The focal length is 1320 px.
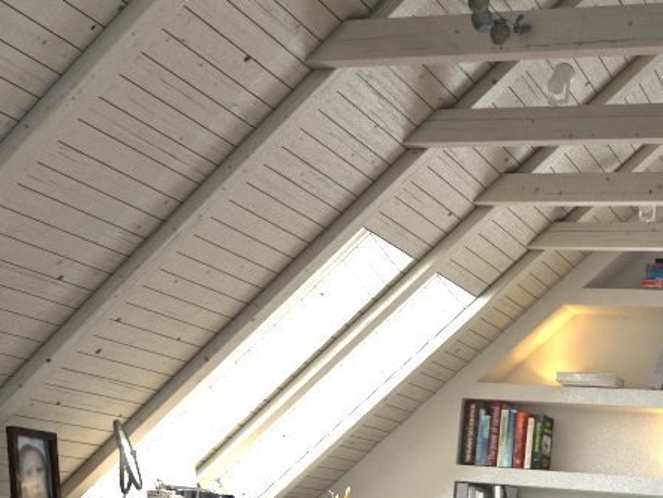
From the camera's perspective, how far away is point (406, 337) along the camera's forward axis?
4853 millimetres

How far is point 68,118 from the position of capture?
269 centimetres

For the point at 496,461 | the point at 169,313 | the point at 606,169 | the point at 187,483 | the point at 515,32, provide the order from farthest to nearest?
the point at 496,461
the point at 606,169
the point at 187,483
the point at 169,313
the point at 515,32

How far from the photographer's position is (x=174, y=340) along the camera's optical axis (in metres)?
3.67

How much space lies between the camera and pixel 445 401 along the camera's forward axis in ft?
17.2

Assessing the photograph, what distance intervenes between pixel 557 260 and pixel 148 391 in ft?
6.05

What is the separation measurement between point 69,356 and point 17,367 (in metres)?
0.13

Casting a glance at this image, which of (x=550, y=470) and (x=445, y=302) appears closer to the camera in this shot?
(x=445, y=302)

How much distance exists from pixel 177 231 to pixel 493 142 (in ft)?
2.88

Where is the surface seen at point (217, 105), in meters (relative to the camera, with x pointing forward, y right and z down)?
(3.02, -0.24, -0.30)

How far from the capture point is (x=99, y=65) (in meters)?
2.64

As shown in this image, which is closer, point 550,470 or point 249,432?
point 249,432

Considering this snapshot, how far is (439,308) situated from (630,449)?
101 centimetres

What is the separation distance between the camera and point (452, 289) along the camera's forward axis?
15.8 ft

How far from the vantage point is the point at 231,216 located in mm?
3385

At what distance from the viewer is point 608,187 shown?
157 inches

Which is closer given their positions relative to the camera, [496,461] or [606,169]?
[606,169]

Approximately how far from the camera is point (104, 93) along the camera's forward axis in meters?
2.77

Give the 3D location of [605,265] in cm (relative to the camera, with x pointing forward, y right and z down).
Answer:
(511, 105, 6)

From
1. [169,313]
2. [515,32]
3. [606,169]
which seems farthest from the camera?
[606,169]

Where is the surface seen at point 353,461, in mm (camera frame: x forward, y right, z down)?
(5311, 86, 848)

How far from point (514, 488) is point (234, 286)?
2.02 meters

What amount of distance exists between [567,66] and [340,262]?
3.62 ft
